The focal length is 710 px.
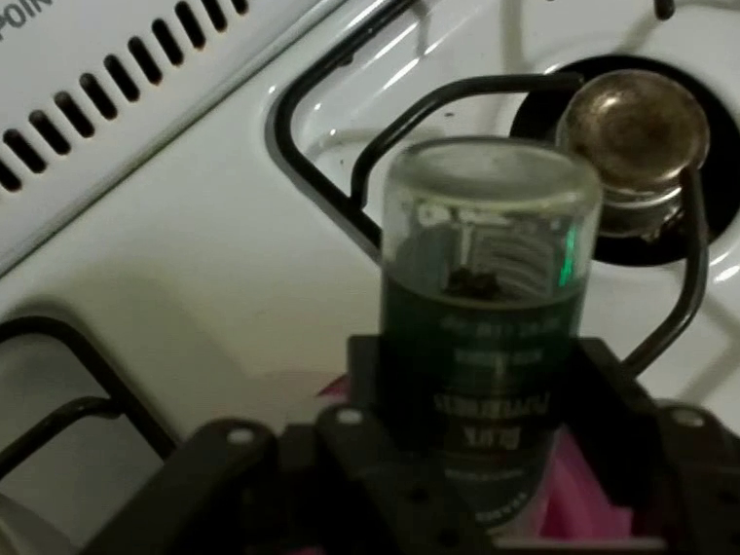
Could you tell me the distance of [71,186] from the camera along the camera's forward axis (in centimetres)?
26.8

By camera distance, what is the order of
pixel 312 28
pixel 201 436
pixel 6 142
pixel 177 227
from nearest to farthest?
pixel 201 436 < pixel 6 142 < pixel 177 227 < pixel 312 28

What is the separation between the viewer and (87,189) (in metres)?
0.273

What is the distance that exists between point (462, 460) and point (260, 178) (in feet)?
0.589

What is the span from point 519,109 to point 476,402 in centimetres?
21.4

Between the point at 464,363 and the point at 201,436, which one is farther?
the point at 464,363

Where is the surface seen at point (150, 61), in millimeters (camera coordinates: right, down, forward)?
(-82, -81, 267)

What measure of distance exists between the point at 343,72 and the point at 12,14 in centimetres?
14.4

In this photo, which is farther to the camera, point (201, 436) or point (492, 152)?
point (492, 152)

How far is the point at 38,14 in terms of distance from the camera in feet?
0.746

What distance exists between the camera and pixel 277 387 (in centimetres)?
26.6

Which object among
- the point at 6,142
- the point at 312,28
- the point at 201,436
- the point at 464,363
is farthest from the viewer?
the point at 312,28

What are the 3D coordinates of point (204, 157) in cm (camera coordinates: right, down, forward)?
(-7.0, -5.0, 30.0)

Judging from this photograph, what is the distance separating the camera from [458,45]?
337mm

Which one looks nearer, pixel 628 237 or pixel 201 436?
pixel 201 436

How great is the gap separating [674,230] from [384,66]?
5.70 inches

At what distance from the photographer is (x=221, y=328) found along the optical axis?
27.4cm

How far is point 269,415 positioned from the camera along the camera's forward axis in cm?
26.2

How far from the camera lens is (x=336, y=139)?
0.313 metres

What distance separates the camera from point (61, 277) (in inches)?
11.05

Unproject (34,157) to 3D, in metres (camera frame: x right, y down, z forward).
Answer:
(-0.121, -0.043, 0.255)

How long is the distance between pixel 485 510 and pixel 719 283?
0.194 meters

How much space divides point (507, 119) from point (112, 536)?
27.3cm
